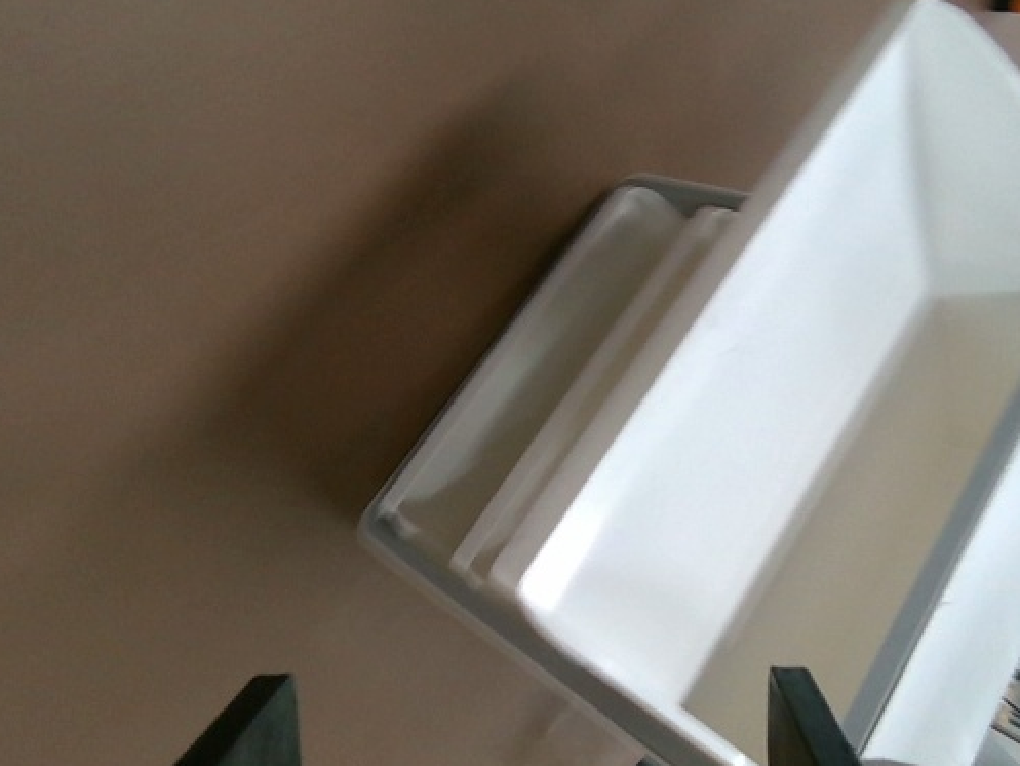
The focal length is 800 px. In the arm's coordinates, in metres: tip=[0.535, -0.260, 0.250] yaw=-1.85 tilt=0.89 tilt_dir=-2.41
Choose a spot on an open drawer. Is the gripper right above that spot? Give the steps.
Open drawer: at (828, 440)
Going straight down, the gripper lands at: (97, 335)
Offset right in the picture ≈ 0.246 m
Offset up in the picture ≈ -0.085 m
Picture right, in the arm's axes = (cos(yaw), sin(yaw)) = (cos(-1.85), sin(-1.85)) = (-0.276, -0.961)
Picture up, in the arm's axes = (-sin(yaw), cos(yaw)) = (0.961, -0.276)
Move = offset right × picture right + offset up × picture up = 0.246 × (-0.276, -0.961) + (-0.085) × (0.961, -0.276) = (-0.150, -0.213) m
New position = tip + move = (0.535, -0.260) + (-0.150, -0.213) = (0.385, -0.473) m
Length of the move = √((-0.150)² + (-0.213)²) = 0.261 m
Lined up (within 0.02 m)? 0.261 ≥ 0.02, so no
